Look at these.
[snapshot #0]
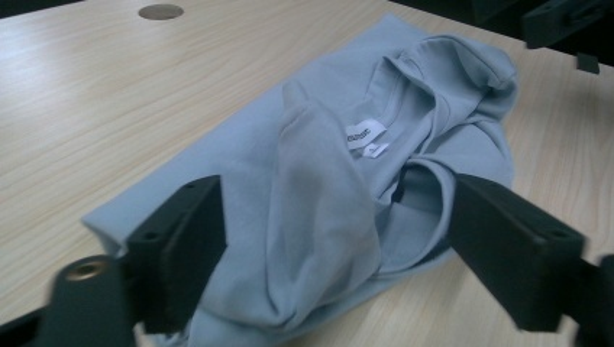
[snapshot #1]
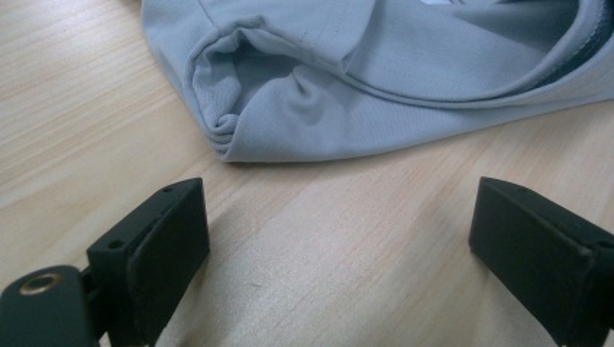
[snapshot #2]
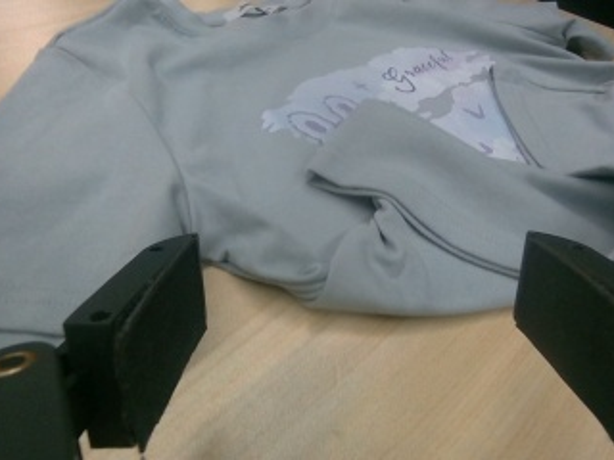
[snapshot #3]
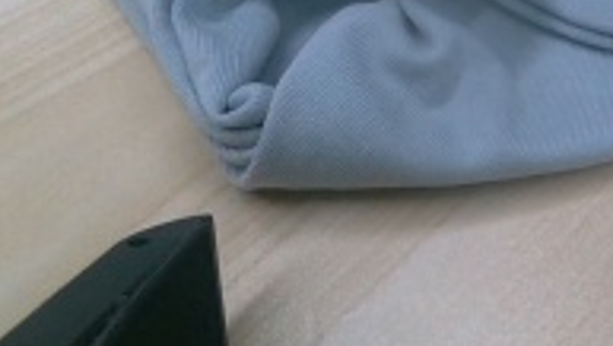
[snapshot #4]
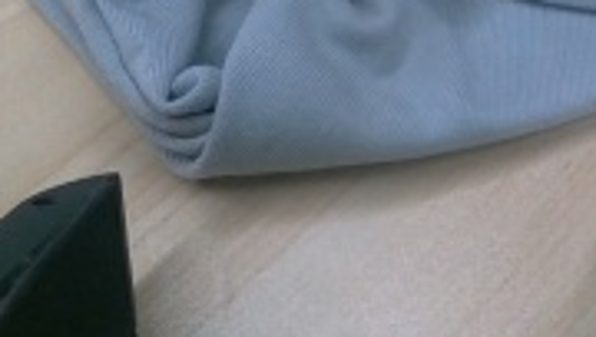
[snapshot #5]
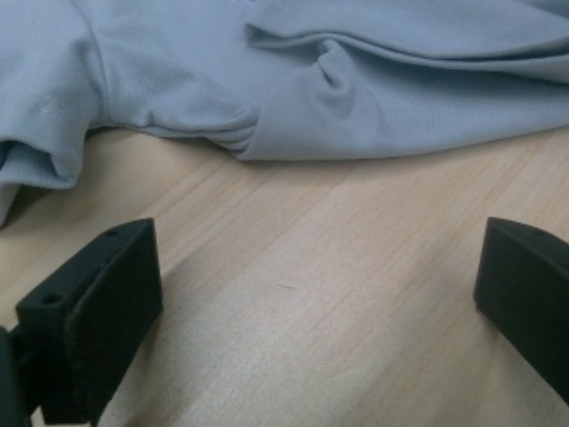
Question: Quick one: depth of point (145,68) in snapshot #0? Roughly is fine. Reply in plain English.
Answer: It's about 0.27 m away.

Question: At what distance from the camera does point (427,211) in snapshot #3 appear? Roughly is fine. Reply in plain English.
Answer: 0.11 m from the camera.

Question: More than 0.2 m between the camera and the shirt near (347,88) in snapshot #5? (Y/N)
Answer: N.

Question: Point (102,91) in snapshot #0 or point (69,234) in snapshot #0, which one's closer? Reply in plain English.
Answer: Point (69,234) in snapshot #0 is nearer.

